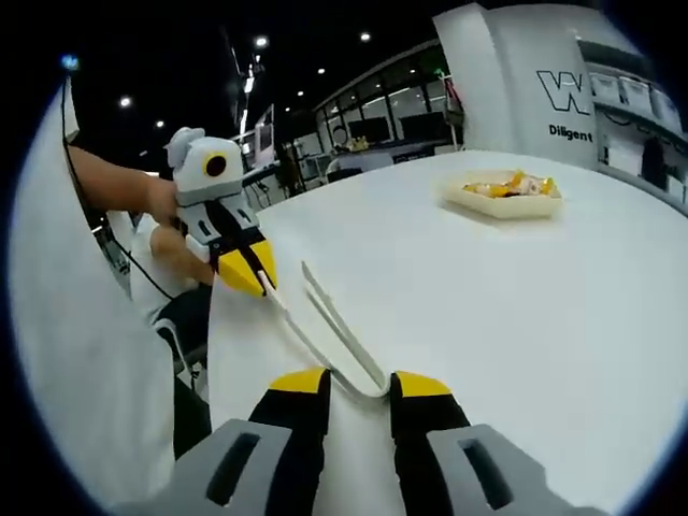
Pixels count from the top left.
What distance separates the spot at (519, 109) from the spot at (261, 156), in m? 2.586m
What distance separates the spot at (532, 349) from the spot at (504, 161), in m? 0.805m
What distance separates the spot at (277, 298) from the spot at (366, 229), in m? 0.183m
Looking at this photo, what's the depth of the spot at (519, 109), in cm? 150.8cm
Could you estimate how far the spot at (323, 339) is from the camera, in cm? 16.4cm
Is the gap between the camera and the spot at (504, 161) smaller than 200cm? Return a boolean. True
